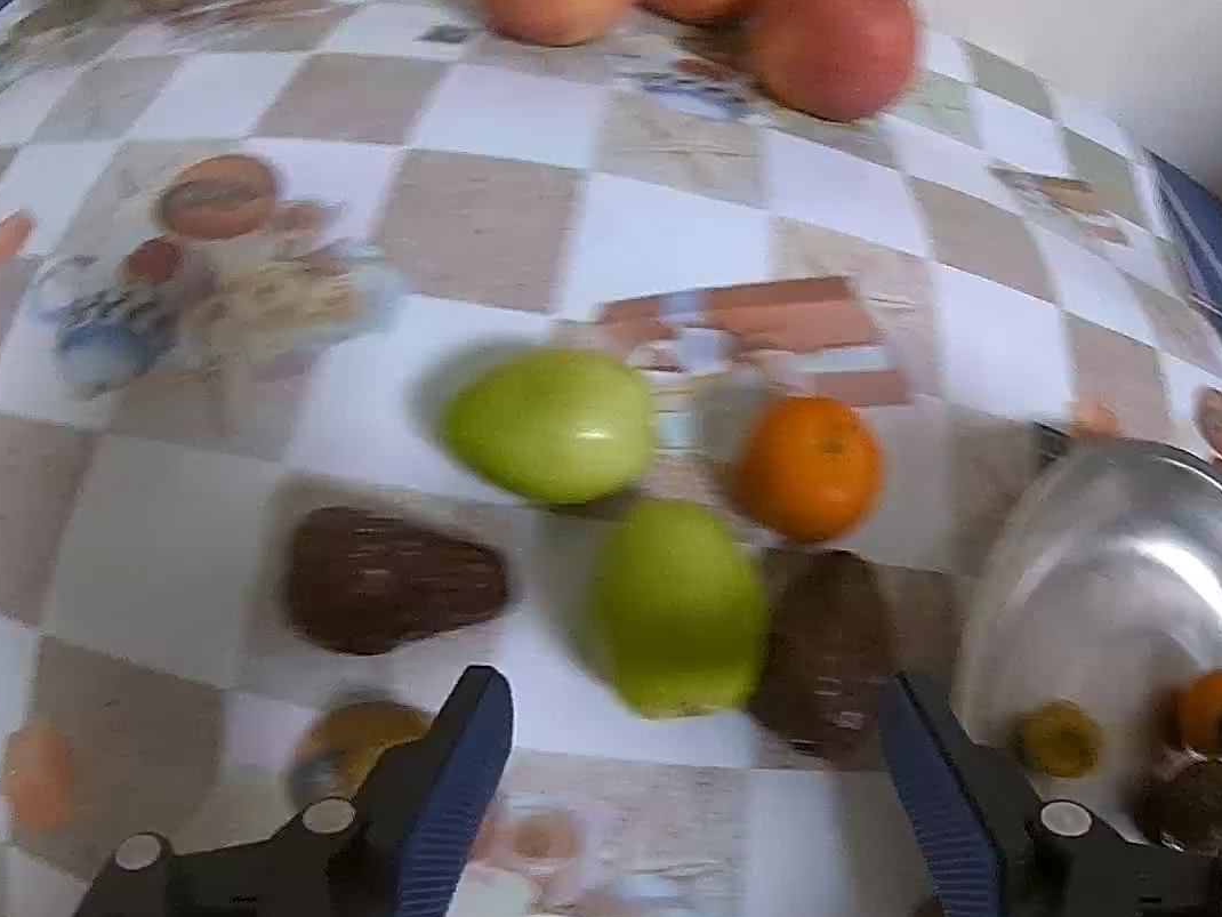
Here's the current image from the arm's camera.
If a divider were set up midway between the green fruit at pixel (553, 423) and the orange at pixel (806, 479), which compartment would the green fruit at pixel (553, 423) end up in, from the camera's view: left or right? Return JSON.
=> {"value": "left"}
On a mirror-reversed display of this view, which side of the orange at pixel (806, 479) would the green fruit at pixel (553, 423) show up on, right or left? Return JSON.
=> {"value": "right"}
